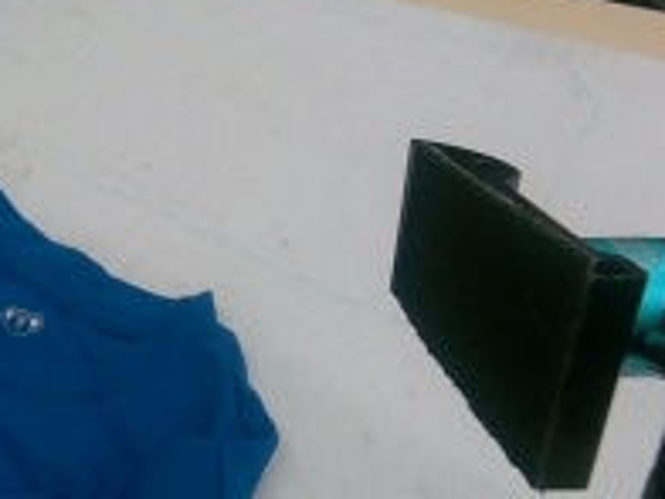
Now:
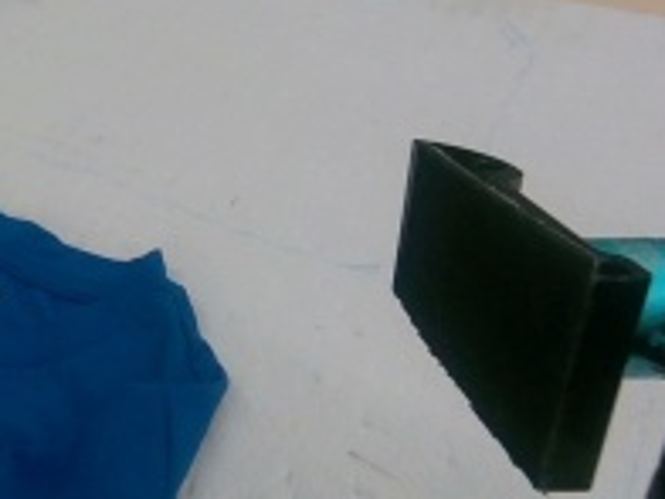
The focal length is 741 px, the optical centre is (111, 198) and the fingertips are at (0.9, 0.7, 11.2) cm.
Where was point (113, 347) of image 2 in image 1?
[161, 391]
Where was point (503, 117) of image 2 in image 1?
[566, 172]
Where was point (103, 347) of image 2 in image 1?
[150, 391]
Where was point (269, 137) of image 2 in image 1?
[322, 177]
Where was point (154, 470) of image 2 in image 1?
out of view
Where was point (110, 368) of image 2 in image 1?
[157, 413]
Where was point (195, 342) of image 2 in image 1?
[245, 392]
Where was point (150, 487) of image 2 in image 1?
out of view
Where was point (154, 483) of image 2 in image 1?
out of view
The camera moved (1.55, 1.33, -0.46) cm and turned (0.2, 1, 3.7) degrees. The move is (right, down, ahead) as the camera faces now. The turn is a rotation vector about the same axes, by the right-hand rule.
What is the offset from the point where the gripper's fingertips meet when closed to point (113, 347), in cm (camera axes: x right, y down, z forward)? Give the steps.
In image 1: (161, 391)
Lens distortion: small
Corrected for the turn = (161, 391) rotated by (-0.2, -1, -3.7) degrees = (160, 390)
Disparity in x = 160 - 113 = 47 px
Pixels from centre = 160 - 111 = 49 px
Depth = (focal length * move right - pixels from centre * move ahead) / disparity = (741 * 1.55 - 49 * (-0.46)) / 47 = (1148.55 - (-22.54)) / 47 = 1171.09 / 47 = 24.9 cm
Right of the camera = (x - centre x) * depth / focal length = (113 - 111) * 24.9 / 741 = 0.1 cm
Down from the camera = (y - centre y) * depth / focal length = (347 - 198) * 24.9 / 741 = 5.0 cm
From the fingertips = (right, down, depth) - fingertips = (0.1, 5.0, 24.9) - (0.9, 0.7, 11.2) = (-0.8, 4.3, 13.7) cm
Between the fingers? no
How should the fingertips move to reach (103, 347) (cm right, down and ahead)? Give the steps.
In image 1: (150, 391)
Lens distortion: small
Corrected for the turn = (150, 391) rotated by (-0.2, -1, -3.7) degrees = (150, 391)
Disparity in x = 150 - 103 = 47 px
Pixels from centre = 150 - 111 = 39 px
Depth = (focal length * move right - pixels from centre * move ahead) / disparity = (741 * 1.55 - 39 * (-0.46)) / 47 = (1148.55 - (-17.94)) / 47 = 1166.49 / 47 = 24.8 cm
Right of the camera = (x - centre x) * depth / focal length = (103 - 111) * 24.8 / 741 = -0.3 cm
Down from the camera = (y - centre y) * depth / focal length = (347 - 198) * 24.8 / 741 = 5.0 cm
From the fingertips = (right, down, depth) - fingertips = (-0.3, 5.0, 24.8) - (0.9, 0.7, 11.2) = (-1.2, 4.3, 13.6) cm
Between the fingers? no
